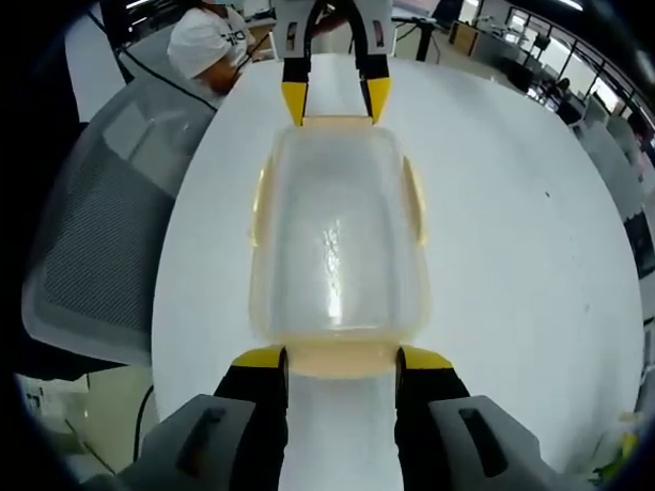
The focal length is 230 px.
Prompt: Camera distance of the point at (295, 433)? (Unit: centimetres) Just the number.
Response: 14.7

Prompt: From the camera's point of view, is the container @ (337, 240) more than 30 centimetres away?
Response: nope

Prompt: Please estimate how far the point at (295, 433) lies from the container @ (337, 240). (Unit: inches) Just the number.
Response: 7.2

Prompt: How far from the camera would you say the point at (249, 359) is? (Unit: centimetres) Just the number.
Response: 8.9

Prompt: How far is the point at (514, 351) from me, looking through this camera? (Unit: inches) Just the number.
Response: 6.4

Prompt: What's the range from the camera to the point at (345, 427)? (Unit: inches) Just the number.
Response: 5.9

